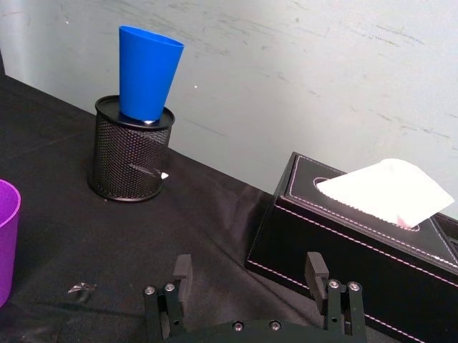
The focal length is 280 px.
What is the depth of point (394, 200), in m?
0.284
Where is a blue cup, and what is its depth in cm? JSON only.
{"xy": [150, 55], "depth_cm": 25.6}
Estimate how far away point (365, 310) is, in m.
0.275
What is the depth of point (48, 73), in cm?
84.4
